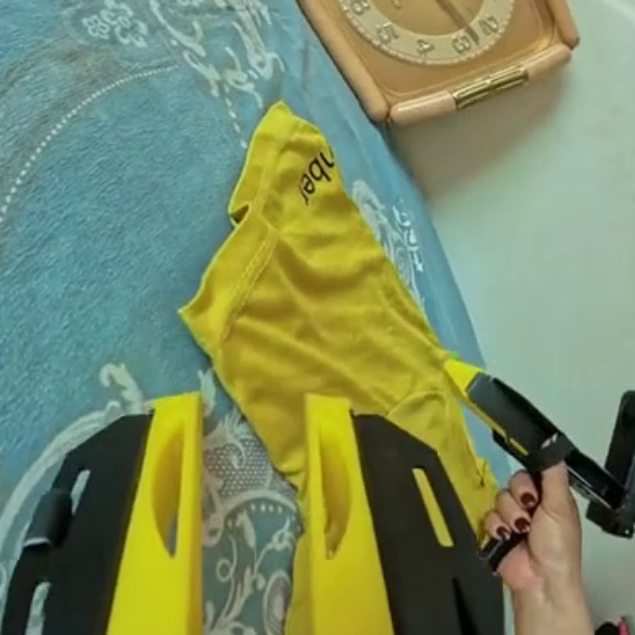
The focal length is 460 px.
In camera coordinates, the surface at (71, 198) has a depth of 23.0 cm.
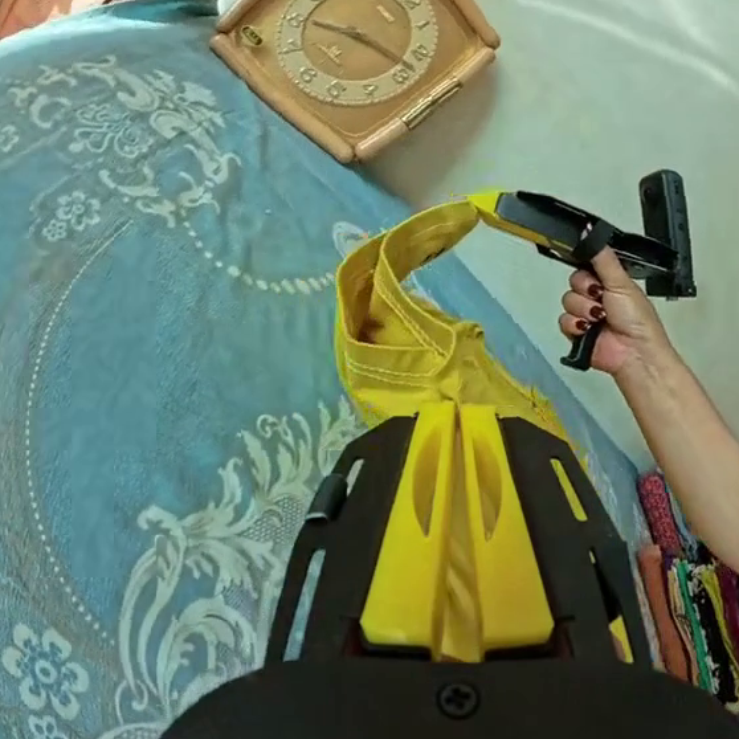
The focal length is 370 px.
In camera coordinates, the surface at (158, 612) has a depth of 19.6 cm.
